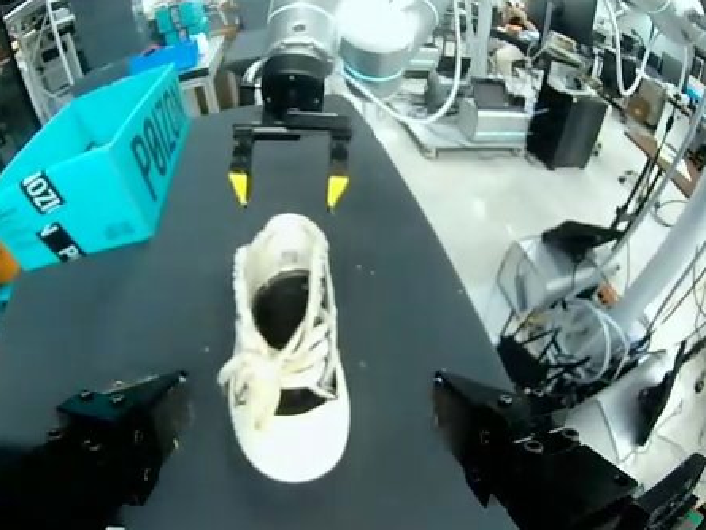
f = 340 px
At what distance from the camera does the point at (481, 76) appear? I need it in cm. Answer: roughly 183.9 centimeters
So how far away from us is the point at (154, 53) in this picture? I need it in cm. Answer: roughly 108.1 centimeters
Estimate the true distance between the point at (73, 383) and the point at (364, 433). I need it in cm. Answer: roughly 31.6 centimeters
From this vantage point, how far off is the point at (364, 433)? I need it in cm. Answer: roughly 26.3 centimeters
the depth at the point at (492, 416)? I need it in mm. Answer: roughly 69 millimeters
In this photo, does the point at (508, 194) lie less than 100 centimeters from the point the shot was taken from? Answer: no
